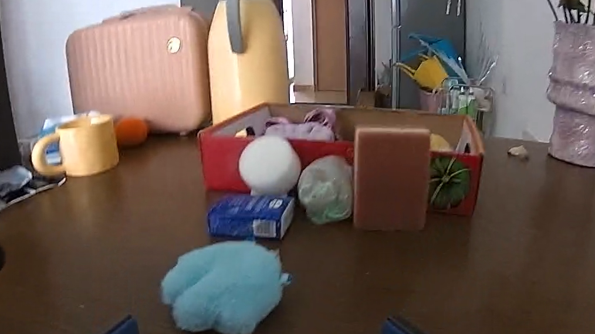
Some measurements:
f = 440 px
Do you know how wide the white ball is? Tell me briefly.
2.5in wide.
Find the depth of the white ball. Answer in a sentence.
The white ball sits about 17.0in away.
